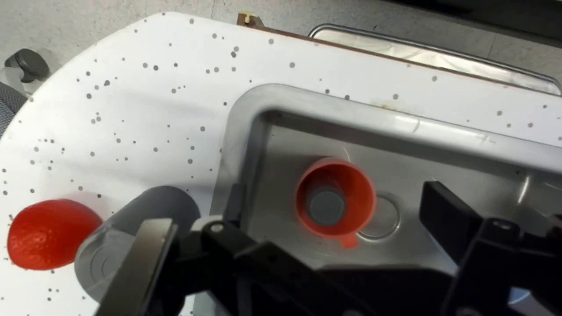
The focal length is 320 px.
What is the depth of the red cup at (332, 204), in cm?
20.8
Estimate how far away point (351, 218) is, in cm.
21.3
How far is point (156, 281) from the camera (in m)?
0.087
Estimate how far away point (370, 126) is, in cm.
19.1
